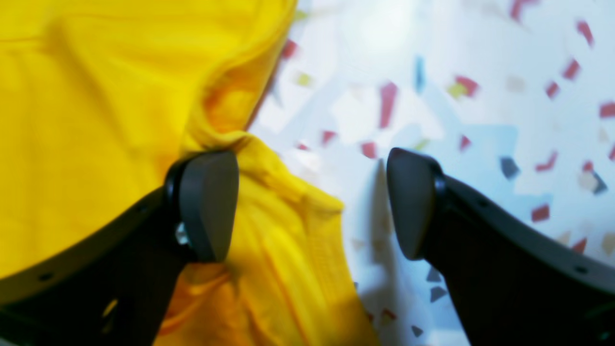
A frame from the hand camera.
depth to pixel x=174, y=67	10.4cm.
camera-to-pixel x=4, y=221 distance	10.7cm.
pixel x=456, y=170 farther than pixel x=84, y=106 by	2.2cm.
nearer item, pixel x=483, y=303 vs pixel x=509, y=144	Pixel x=483, y=303.
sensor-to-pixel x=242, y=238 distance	10.3cm.
